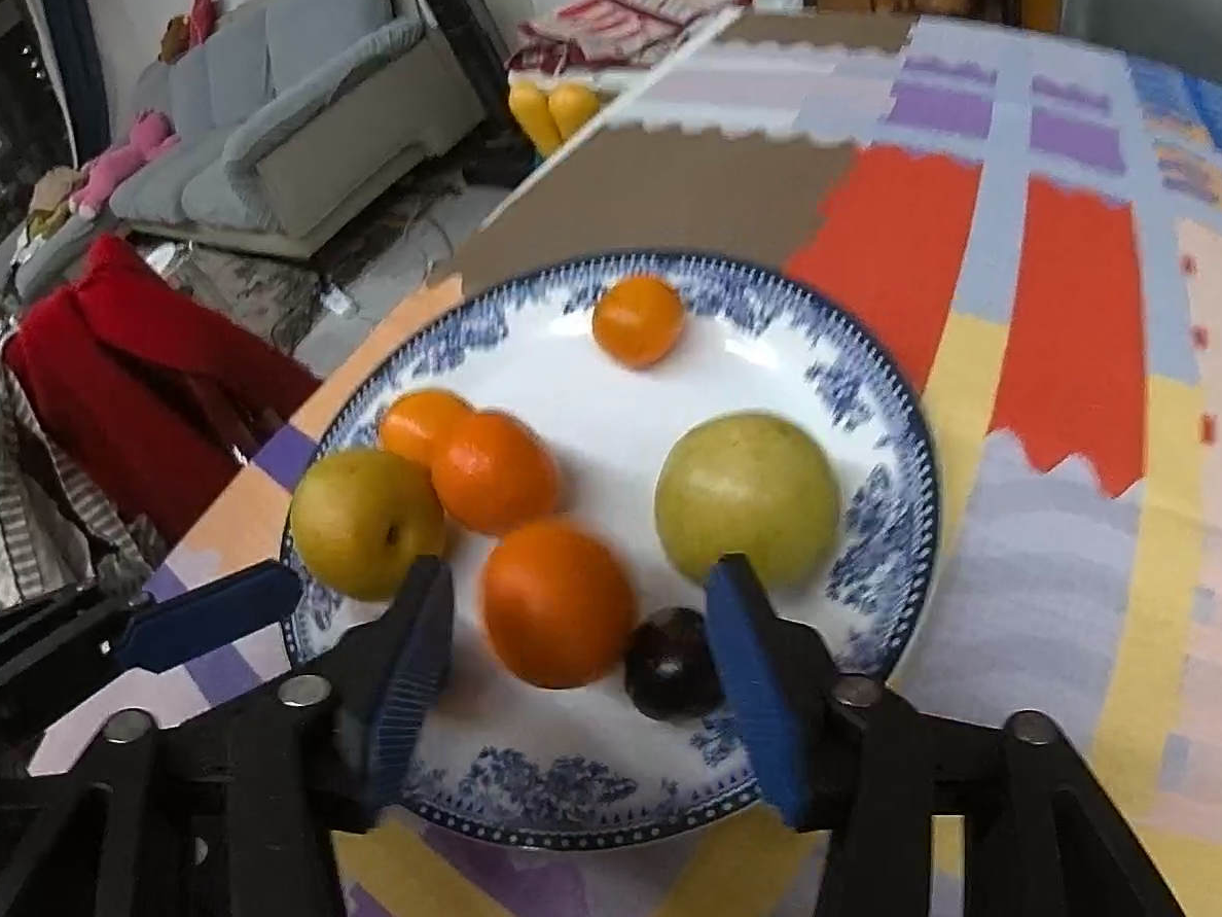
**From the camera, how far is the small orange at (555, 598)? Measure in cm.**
14.4

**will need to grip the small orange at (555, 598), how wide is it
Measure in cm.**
3.8

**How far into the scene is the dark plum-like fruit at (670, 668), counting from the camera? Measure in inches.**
5.3

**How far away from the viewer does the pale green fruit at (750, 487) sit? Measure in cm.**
14.2

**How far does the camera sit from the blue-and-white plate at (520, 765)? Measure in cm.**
14.2

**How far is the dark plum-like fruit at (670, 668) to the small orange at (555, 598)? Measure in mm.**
31

